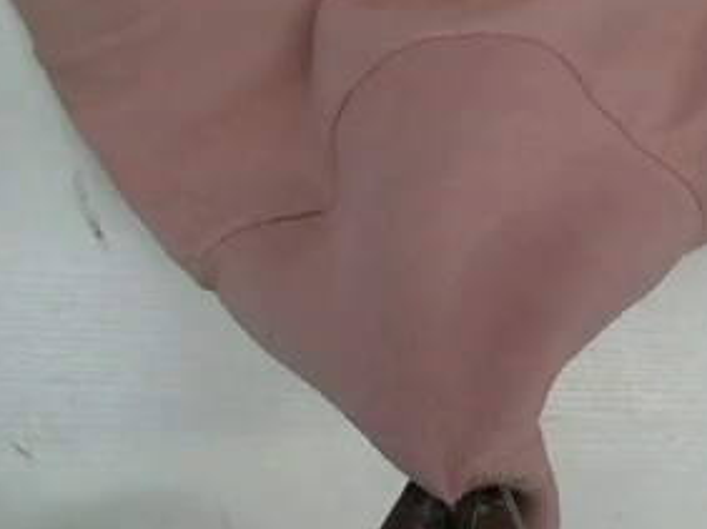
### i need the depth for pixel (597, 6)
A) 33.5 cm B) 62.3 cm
A

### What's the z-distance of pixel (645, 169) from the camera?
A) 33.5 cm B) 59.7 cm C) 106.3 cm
A

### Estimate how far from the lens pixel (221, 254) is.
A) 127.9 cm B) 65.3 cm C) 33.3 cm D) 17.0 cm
C

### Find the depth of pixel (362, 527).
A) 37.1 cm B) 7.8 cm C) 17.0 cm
A

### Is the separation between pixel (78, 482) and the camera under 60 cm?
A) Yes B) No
A

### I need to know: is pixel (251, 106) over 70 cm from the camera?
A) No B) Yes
A

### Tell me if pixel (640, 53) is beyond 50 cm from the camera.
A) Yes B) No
B

